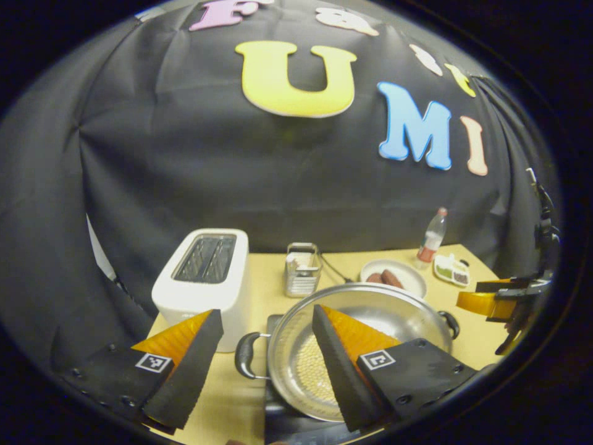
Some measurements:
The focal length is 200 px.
The spot at pixel (164,284) is how far from the camera? In cm, please. A rough figure will do. Use a full sentence. The spot at pixel (164,284) lies at roughly 20 cm from the camera.
how far between the spot at pixel (325,214) and the spot at pixel (381,196)
In cm, please. A rough figure will do. Use a full sentence. The estimated distance from the spot at pixel (381,196) to the spot at pixel (325,214) is 21 cm.
Find the depth of the spot at pixel (206,202). In cm, please. A rough figure will do. Use a full sentence. The spot at pixel (206,202) lies at roughly 50 cm from the camera.
Distance, the spot at pixel (285,280) to the spot at pixel (244,235)? In cm, please. A rough figure will do. Use a full sentence. A straight line from the spot at pixel (285,280) to the spot at pixel (244,235) would be 17 cm long.
how far apart the spot at pixel (341,103) and the spot at pixel (164,284)
In cm, please. A rough figure will do. Use a full sentence. The segment joining the spot at pixel (341,103) and the spot at pixel (164,284) has a length of 60 cm.
Of the spot at pixel (381,196) and the spot at pixel (285,280), which sits deeper in the scene? Use a full sentence. Comparing how far the spot at pixel (381,196) and the spot at pixel (285,280) are from the camera, the farther is the spot at pixel (381,196).
Does the spot at pixel (341,103) lie farther from the camera than the spot at pixel (244,235)? yes
For this image, determine the depth of the spot at pixel (325,214). In cm, please. A rough figure will do. Use a full sentence. The range from the camera to the spot at pixel (325,214) is 60 cm.
